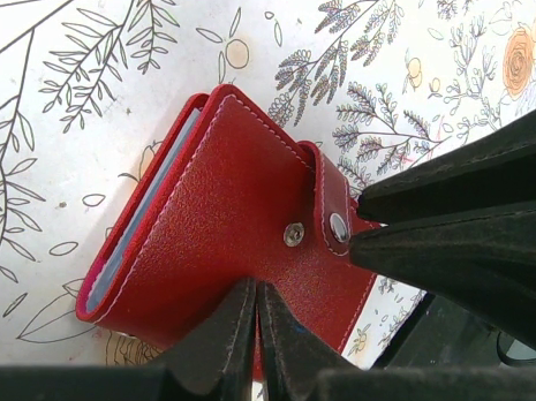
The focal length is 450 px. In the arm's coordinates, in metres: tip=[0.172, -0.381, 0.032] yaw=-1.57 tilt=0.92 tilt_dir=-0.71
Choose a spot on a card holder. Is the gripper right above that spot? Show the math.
Card holder: at (235, 202)
Going straight down, the gripper lands at: (255, 290)
Gap right in the image ≈ -0.008 m
Gap up in the image ≈ 0.031 m
Image right, in the arm's axes = (cos(yaw), sin(yaw)) = (cos(-1.57), sin(-1.57)) = (0.001, -1.000)
Image up, in the arm's axes = (-sin(yaw), cos(yaw)) = (1.000, 0.001)
Move = gap right × image right + gap up × image up = -0.008 × (0.001, -1.000) + 0.031 × (1.000, 0.001) = (0.031, 0.008) m
Target = tip + move = (0.172, -0.381) + (0.031, 0.008) = (0.203, -0.373) m
Length of the move = √(0.031² + 0.008²) = 0.032 m
Lined up (within 0.02 m)? 0.032 ≥ 0.02, so no
